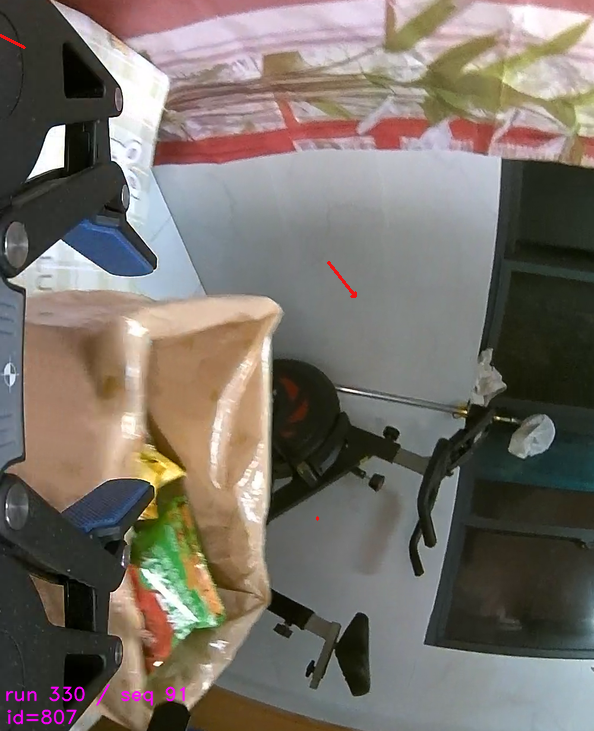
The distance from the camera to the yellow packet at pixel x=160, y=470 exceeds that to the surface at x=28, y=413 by 0.16 metres.
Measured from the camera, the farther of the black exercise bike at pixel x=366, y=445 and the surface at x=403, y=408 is the surface at x=403, y=408.
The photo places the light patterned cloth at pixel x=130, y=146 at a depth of 0.45 metres.
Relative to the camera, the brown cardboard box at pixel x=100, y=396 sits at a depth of 0.18 metres.
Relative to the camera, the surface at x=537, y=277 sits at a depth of 1.28 metres.
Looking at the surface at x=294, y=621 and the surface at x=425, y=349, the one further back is the surface at x=425, y=349.
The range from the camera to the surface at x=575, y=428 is 1.66 metres.
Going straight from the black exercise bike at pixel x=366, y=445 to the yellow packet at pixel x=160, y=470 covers 1.08 metres.
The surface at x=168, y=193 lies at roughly 1.24 metres from the camera.
